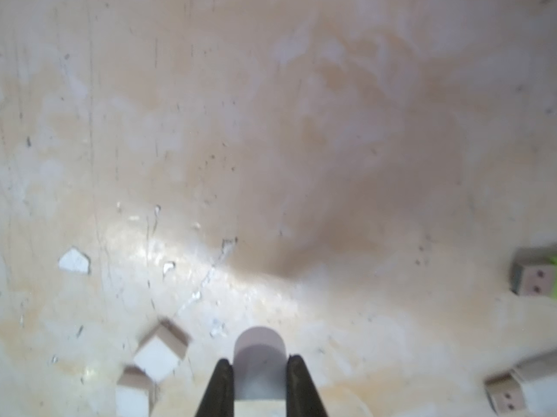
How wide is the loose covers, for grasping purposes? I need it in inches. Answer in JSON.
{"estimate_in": 0.7}
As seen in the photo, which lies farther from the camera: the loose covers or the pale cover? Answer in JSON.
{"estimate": "loose covers"}
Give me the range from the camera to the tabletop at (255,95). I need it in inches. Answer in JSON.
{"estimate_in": 4.0}
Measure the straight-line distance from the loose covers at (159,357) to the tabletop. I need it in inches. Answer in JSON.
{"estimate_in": 4.3}
